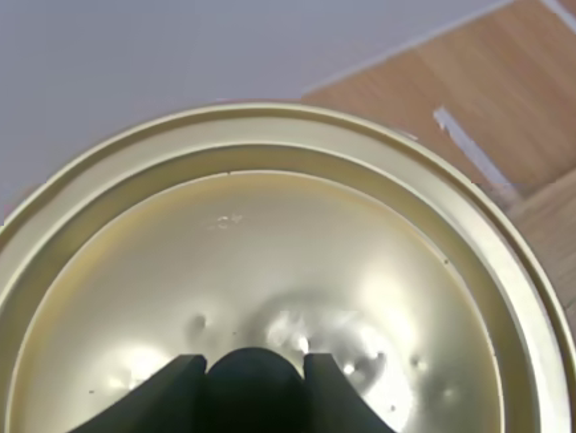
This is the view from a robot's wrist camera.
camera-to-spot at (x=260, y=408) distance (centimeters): 11
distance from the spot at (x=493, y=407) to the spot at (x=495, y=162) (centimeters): 26
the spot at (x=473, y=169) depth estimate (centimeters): 35
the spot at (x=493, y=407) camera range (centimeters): 13
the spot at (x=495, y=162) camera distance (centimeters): 36
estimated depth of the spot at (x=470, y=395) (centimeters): 14
